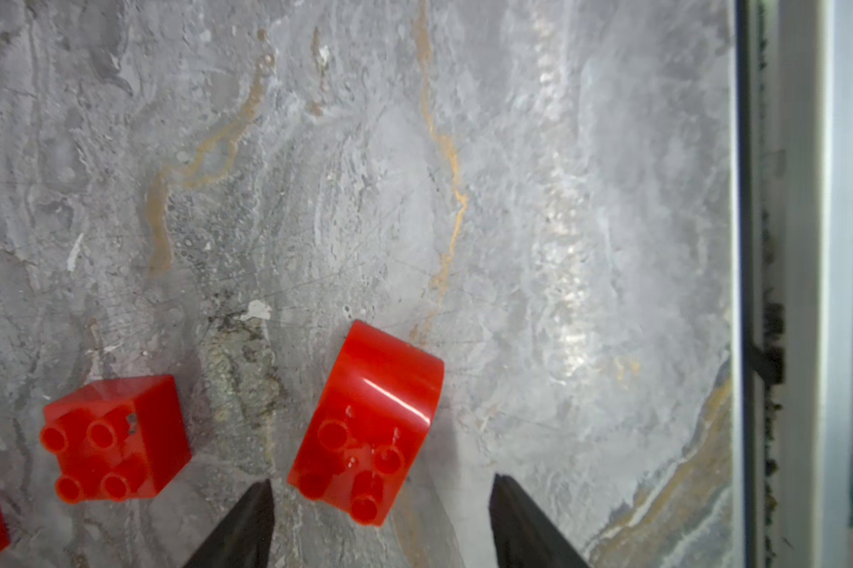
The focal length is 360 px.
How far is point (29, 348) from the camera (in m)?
0.128
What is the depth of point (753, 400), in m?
0.108
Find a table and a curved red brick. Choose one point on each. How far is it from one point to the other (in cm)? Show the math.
Table: pixel (378, 158), depth ≈ 10.6 cm
Curved red brick: pixel (367, 424), depth ≈ 9.1 cm
Difference across the image ≈ 6.9 cm
Depth difference = 10.6 - 9.1 = 1.5 cm
Straight-line distance = sqrt(difference across the image^2 + depth difference^2) = sqrt(6.9^2 + 1.5^2) = 7.1 cm
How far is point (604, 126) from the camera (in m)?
0.099
